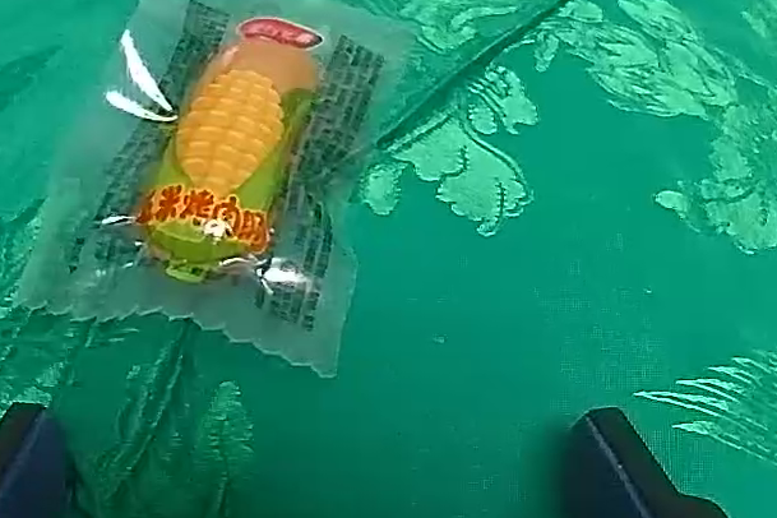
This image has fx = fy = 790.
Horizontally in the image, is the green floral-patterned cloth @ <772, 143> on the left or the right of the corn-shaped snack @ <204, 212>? Right.
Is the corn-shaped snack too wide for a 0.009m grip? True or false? True.
